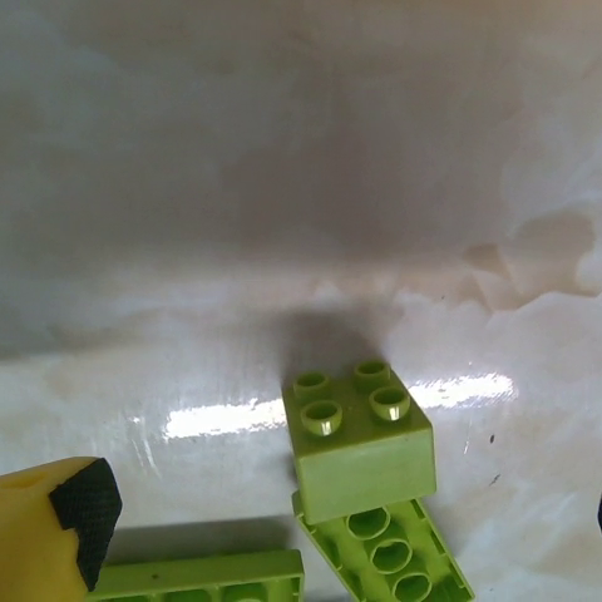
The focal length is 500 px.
Q1. The lime green lego at x=363, y=438 needs to end up where the lime green brick at x=388, y=552 is; how far left/right, up/down and forward/back should it go by the camera's axes?
a) right 8 mm, up 45 mm and forward 38 mm b) right 8 mm, down 45 mm and forward 38 mm
A1. b)

Q2. Is the lime green lego at x=363, y=438 too wide for a parallel gripper with a 50 mm stroke?
a) Yes b) No
A2. b)

